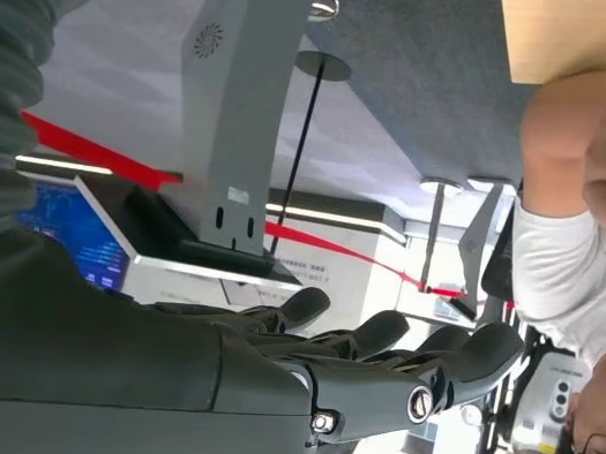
From where the picture was taken, the point at (248, 273) is about 1.153 metres away.
Between the point at (585, 322) and the point at (523, 375), the lens is nearest to the point at (585, 322).
Between the point at (566, 277) and the point at (573, 372), the object deeper in the scene is the point at (573, 372).
The depth at the point at (529, 290) is 0.679 metres.
The real-world distance between the point at (529, 290) and the point at (523, 375) is approximately 0.999 metres.
